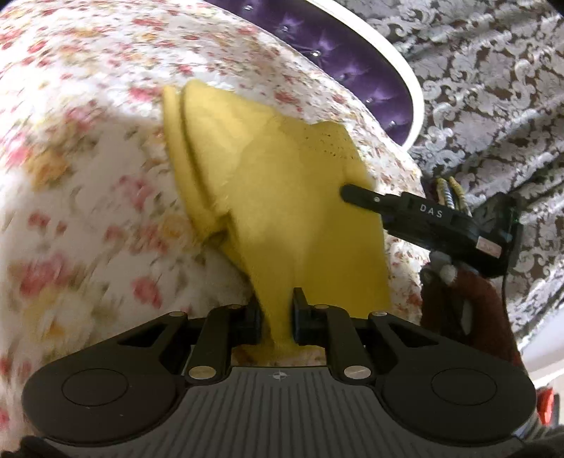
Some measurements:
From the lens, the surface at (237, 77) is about thirteen inches away.
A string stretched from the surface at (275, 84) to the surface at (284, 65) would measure four inches.
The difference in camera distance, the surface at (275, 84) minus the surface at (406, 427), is fourteen inches.
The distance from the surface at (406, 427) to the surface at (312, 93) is twenty-two inches.
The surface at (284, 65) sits eighteen inches from the camera.
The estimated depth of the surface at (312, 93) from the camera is nineteen inches.
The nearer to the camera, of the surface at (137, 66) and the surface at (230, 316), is the surface at (230, 316).
